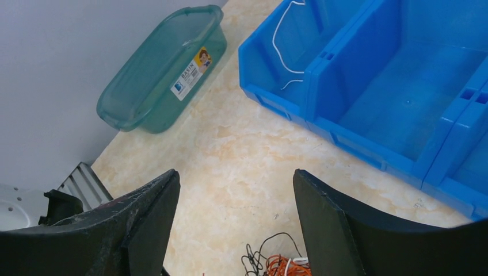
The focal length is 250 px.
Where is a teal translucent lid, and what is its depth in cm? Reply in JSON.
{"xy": [126, 103], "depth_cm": 66.5}
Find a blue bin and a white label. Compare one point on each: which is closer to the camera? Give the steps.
Blue bin: pixel (402, 77), depth ≈ 36.5 cm
White label: pixel (189, 79), depth ≈ 54.5 cm
Comparison: 36.5 < 54.5
Closer: blue bin
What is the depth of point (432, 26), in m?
0.351
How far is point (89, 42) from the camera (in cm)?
59.4
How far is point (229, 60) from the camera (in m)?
0.596
